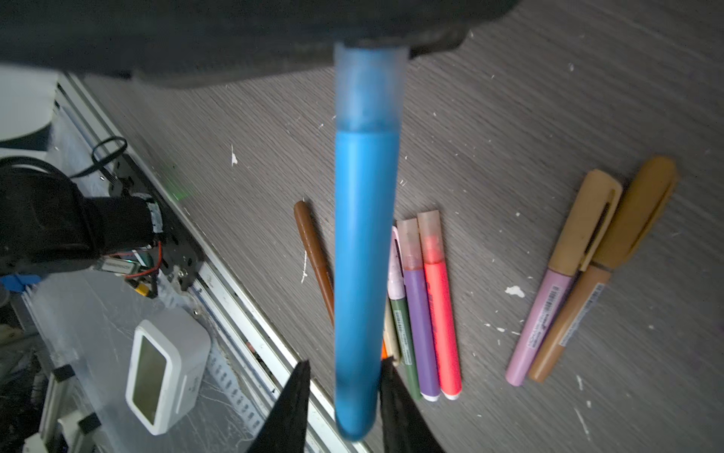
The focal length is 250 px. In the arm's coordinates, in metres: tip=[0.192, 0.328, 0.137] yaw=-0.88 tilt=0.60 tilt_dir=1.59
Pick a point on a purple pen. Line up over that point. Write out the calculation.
Purple pen: pixel (411, 250)
Spot straight below the gripper: (412, 286)
Error right in the picture ≈ -0.002 m
Error up in the picture ≈ 0.026 m
Picture right, in the arm's axes = (cos(yaw), sin(yaw)) = (cos(-0.88), sin(-0.88)) = (0.637, -0.771)
Picture up, in the arm's axes = (-sin(yaw), cos(yaw)) = (0.771, 0.637)
Move = error right * picture right + error up * picture up = -0.002 * (0.637, -0.771) + 0.026 * (0.771, 0.637) = (0.019, 0.018) m
New position = tip + move = (0.192, 0.328) + (0.019, 0.018) = (0.211, 0.346) m
Distance to move = sqrt(0.019^2 + 0.018^2) = 0.026 m
Lined up before moving (within 0.02 m)? 0.026 >= 0.02, so no
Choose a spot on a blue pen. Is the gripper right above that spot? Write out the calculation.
Blue pen: pixel (373, 99)
Spot straight below the gripper: (412, 286)
Error right in the picture ≈ 0.021 m (measured in the arm's xy plane; from this camera angle, the point appears left of the landing spot)
Error up in the picture ≈ 0.080 m
Picture right, in the arm's axes = (cos(yaw), sin(yaw)) = (cos(-0.88), sin(-0.88)) = (0.637, -0.771)
Picture up, in the arm's axes = (-sin(yaw), cos(yaw)) = (0.771, 0.637)
Move = error right * picture right + error up * picture up = 0.021 * (0.637, -0.771) + 0.080 * (0.771, 0.637) = (0.075, 0.035) m
New position = tip + move = (0.192, 0.328) + (0.075, 0.035) = (0.267, 0.363) m
Distance to move = sqrt(0.075^2 + 0.035^2) = 0.083 m
Lined up (within 0.02 m)? 0.083 >= 0.02, so no
